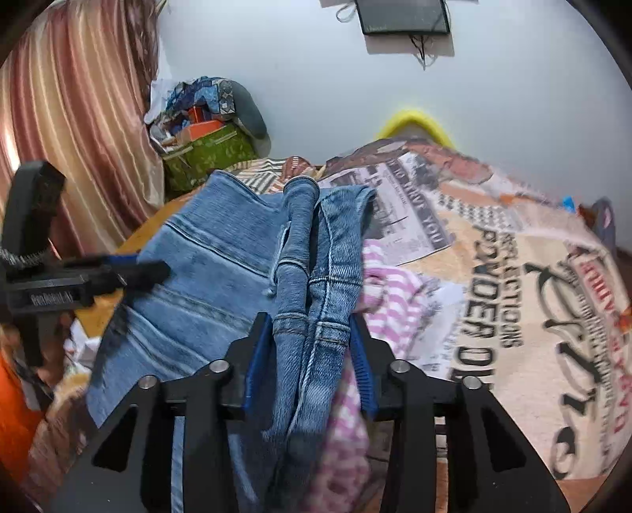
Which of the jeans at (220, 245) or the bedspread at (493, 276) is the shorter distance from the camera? The jeans is closer.
